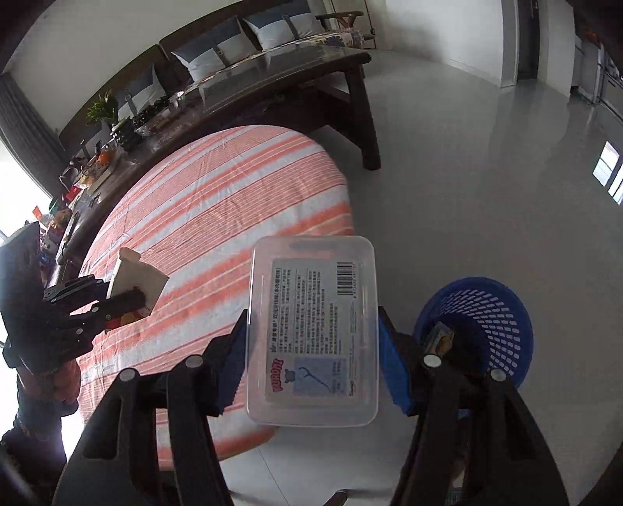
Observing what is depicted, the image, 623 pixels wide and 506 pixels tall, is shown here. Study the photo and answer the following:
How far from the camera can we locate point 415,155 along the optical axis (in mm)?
922

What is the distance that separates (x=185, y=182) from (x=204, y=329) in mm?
318

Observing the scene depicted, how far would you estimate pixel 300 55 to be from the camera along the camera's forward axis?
2.147 ft

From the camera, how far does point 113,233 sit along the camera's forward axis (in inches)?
16.86

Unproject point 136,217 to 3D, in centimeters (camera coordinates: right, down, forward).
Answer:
(-38.2, -8.8, 41.8)

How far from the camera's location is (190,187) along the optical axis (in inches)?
15.53

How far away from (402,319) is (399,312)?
0.02 meters

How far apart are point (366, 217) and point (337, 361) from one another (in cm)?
77.2

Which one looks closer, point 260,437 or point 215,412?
point 215,412

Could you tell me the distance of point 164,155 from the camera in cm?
52.9

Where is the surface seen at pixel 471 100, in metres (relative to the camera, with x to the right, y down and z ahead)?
(1.106, -1.084, 1.097)

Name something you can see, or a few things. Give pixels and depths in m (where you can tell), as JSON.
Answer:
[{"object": "clear plastic box", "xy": [313, 331]}, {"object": "blue basket", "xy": [495, 323], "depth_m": 0.409}]

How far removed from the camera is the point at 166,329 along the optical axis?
0.25 metres

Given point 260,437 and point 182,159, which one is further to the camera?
point 182,159

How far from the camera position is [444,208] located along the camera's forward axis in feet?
2.49

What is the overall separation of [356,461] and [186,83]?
8.227 ft

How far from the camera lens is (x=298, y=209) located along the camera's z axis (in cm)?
28.4

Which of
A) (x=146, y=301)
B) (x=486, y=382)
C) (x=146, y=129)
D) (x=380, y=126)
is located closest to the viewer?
(x=486, y=382)
